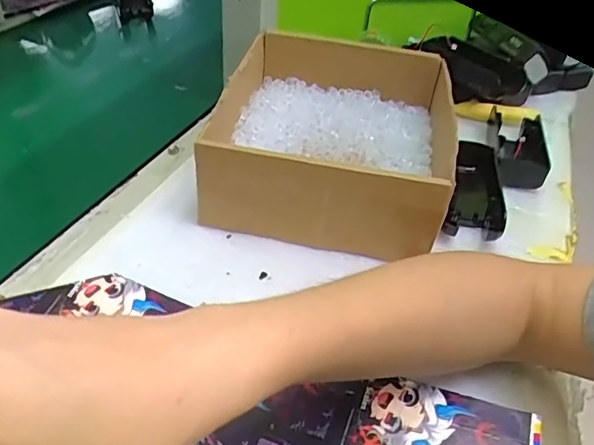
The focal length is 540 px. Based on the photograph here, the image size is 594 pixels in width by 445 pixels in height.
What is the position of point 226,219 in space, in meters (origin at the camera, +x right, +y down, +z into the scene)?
(-0.049, -0.002, 0.379)

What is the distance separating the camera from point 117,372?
0.502ft

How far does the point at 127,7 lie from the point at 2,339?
0.69 meters

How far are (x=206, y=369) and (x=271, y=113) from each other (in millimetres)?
338

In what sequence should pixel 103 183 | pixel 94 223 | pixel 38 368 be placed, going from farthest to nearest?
1. pixel 103 183
2. pixel 94 223
3. pixel 38 368

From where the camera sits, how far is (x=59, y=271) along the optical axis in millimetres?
365

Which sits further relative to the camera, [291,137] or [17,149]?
[17,149]

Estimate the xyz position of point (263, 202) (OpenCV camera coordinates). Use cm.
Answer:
(-2.3, -1.4, 36.3)

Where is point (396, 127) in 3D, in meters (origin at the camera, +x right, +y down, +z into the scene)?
(0.086, -0.082, 0.468)

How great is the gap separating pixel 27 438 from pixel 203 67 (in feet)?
1.68

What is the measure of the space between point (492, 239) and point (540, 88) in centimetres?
25.9

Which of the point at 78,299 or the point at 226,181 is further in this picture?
the point at 226,181

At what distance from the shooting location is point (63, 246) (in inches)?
14.87

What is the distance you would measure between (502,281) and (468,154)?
0.20m

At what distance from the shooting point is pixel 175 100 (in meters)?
0.62

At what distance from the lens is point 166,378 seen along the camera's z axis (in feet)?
0.52

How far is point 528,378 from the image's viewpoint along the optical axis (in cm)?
31.2

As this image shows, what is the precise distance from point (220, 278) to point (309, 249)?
0.06 metres

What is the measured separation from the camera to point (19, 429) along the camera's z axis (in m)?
0.14

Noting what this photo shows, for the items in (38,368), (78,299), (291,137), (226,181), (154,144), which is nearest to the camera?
(38,368)

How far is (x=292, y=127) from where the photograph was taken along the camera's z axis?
47.0 centimetres

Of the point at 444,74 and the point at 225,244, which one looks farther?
the point at 444,74

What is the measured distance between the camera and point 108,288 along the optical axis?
1.076 ft
